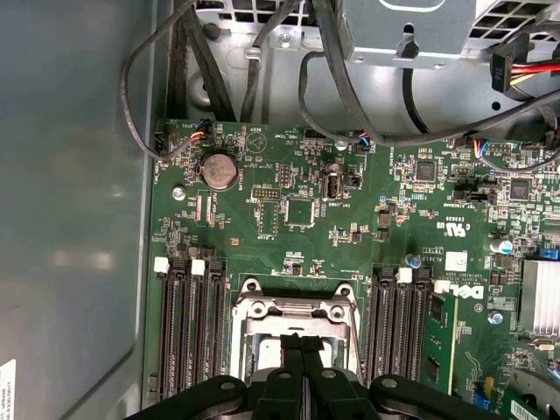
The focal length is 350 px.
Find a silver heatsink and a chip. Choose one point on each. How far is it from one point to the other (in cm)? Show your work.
Silver heatsink: at (539, 317), depth ≈ 19.7 cm
Chip: at (520, 188), depth ≈ 20.7 cm
Difference in the image plane ≈ 7.5 cm
Depth difference = 20.7 − 19.7 = 1.0 cm
Distance = √(difference in the image plane² + depth difference²) = √(7.5² + 1.0²) = 7.6 cm
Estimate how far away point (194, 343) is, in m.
0.206
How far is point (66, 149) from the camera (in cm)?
12.6
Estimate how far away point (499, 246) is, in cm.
20.0
